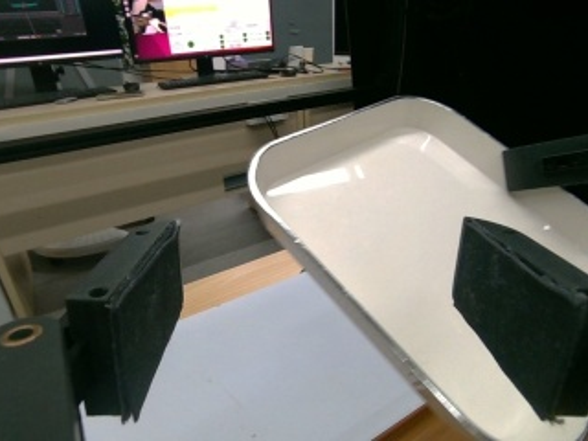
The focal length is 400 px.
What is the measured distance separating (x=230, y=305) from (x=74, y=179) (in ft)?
3.34

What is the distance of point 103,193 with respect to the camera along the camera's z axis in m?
1.28

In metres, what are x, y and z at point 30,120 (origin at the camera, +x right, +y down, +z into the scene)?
(-0.736, -0.280, 1.072)

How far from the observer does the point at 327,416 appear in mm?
306

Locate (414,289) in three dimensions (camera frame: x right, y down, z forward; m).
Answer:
(0.051, 0.029, 0.172)

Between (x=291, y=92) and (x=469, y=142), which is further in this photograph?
(x=291, y=92)

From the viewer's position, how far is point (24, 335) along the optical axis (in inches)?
2.40

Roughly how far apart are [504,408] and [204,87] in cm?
145.1

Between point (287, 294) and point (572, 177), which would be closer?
point (572, 177)

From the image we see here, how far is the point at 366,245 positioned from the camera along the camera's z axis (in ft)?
0.60

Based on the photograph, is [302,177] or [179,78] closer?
[302,177]

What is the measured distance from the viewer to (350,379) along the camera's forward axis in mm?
337

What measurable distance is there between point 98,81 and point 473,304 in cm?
187.8

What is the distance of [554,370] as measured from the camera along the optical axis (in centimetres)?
7.0

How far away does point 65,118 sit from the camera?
3.646ft

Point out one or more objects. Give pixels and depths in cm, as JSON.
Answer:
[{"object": "plate", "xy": [401, 210], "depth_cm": 20.3}]

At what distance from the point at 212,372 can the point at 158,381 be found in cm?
4.7

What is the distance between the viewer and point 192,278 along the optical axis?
160.9 cm
